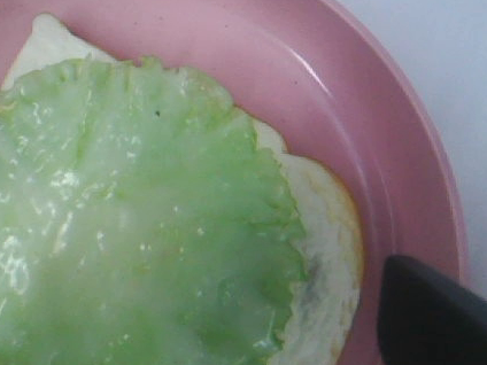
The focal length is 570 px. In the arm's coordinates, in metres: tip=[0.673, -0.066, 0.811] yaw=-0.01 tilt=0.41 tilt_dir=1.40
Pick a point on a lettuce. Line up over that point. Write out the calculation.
Lettuce: pixel (117, 215)
Going straight down, the gripper lands at: (155, 269)
Gap right in the picture ~ -0.011 m
Gap up in the picture ~ 0.016 m
Picture right, in the arm's axes = (cos(yaw), sin(yaw)) = (cos(-0.01), sin(-0.01)) = (1.000, -0.010)
Picture up, in the arm's axes = (-sin(yaw), cos(yaw)) = (0.010, 1.000)
Move = gap right * picture right + gap up * picture up = -0.011 * (1.000, -0.010) + 0.016 * (0.010, 1.000) = (-0.011, 0.016) m
New position = tip + move = (0.673, -0.066) + (-0.011, 0.016) = (0.662, -0.050) m
Length of the move = sqrt((-0.011)**2 + 0.016**2) = 0.019 m
Lined up already (within 0.02 m)? 0.019 < 0.02, so yes
